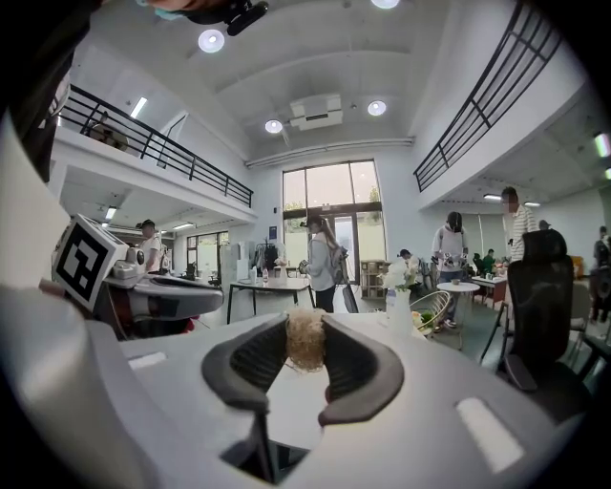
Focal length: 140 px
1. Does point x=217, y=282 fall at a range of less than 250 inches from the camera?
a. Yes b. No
a. Yes
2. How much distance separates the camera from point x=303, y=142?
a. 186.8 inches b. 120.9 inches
a. 186.8 inches
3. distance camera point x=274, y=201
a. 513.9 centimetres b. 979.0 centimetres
a. 513.9 centimetres
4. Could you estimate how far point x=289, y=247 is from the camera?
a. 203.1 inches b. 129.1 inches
a. 203.1 inches
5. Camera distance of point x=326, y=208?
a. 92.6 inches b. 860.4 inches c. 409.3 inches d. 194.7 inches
d. 194.7 inches
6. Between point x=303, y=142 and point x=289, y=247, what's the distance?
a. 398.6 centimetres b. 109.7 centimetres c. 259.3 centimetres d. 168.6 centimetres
a. 398.6 centimetres
